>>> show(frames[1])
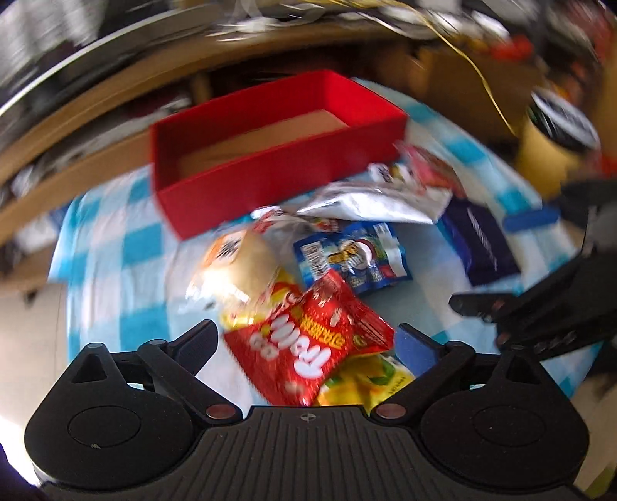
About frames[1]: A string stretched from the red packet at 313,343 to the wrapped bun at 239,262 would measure 8.0 cm.
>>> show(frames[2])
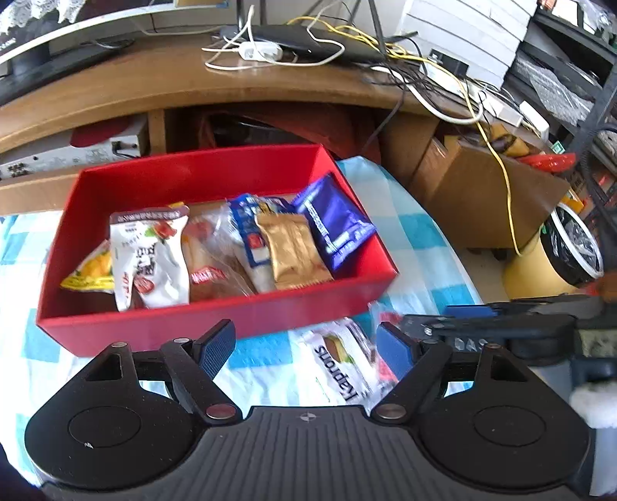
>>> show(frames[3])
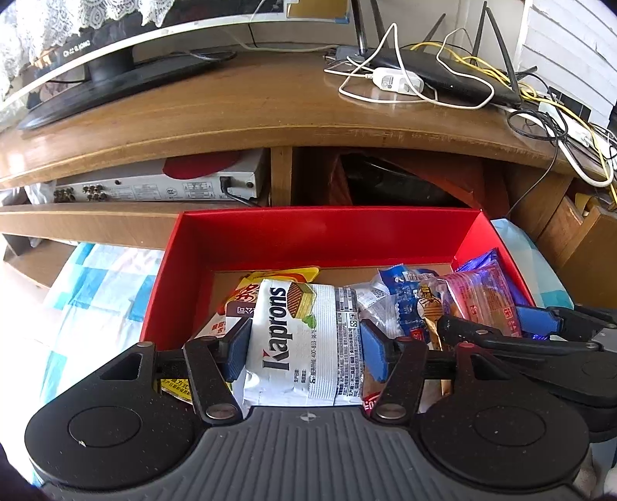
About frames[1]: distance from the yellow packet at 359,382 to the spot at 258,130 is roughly 37.0 cm
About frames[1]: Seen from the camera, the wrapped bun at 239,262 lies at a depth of 21.0 cm.
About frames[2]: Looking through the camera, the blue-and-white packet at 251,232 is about 26.4 cm away.
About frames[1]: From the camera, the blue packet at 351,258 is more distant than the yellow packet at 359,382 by 4.3 cm.
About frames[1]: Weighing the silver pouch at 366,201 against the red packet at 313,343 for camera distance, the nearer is the red packet.
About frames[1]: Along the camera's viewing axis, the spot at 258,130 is 40.2 cm out.
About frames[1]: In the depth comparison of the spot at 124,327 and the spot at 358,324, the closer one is the spot at 358,324.
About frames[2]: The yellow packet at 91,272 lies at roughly 18.4 cm from the camera.
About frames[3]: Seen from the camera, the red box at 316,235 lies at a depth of 25.5 cm.
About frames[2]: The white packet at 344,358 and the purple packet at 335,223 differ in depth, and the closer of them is the white packet.
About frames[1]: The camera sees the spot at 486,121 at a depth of 55.7 cm.
